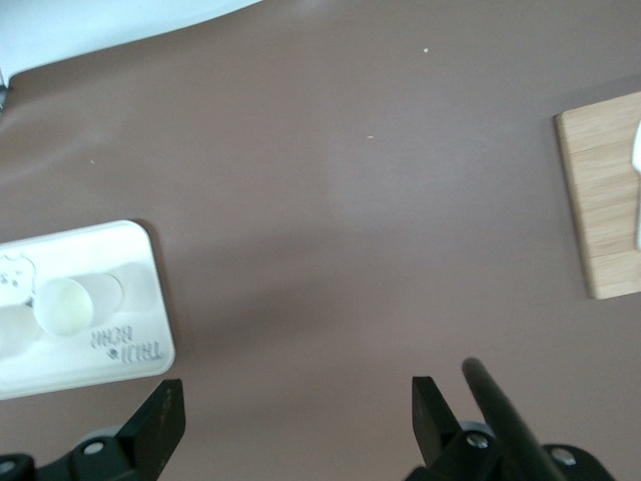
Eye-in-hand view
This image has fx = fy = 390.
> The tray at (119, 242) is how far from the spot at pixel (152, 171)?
about 10.9 centimetres
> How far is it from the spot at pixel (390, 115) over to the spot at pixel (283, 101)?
about 13.8 centimetres
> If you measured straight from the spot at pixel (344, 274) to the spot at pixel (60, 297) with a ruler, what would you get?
about 35.5 centimetres
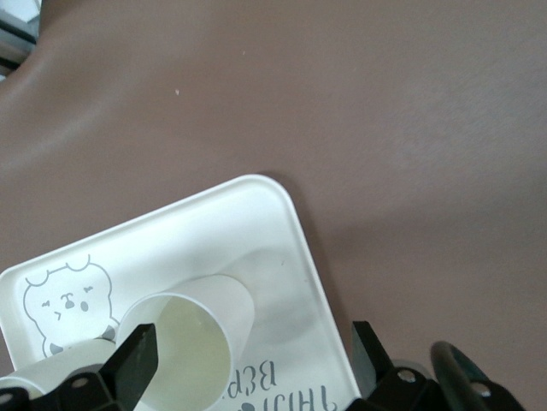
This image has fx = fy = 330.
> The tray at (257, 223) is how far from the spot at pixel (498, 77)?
about 20.1 centimetres
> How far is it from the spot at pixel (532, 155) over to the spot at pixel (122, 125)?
about 31.9 centimetres
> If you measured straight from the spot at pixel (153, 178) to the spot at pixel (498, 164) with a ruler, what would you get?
about 26.8 centimetres
